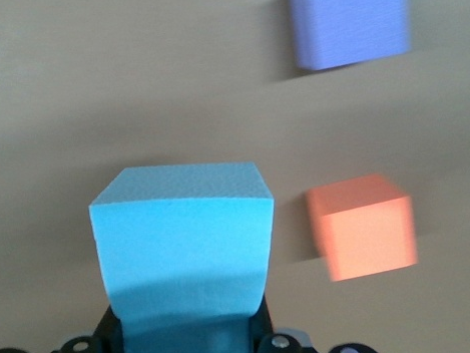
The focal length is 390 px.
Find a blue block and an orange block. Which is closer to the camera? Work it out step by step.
Blue block: at (350, 16), depth ~ 24.1 cm
Orange block: at (359, 216), depth ~ 29.0 cm
Compare the depths: 24.1 < 29.0
Closer to the camera: blue block
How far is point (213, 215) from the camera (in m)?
0.118
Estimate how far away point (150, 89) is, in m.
0.319
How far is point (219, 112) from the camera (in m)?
0.324
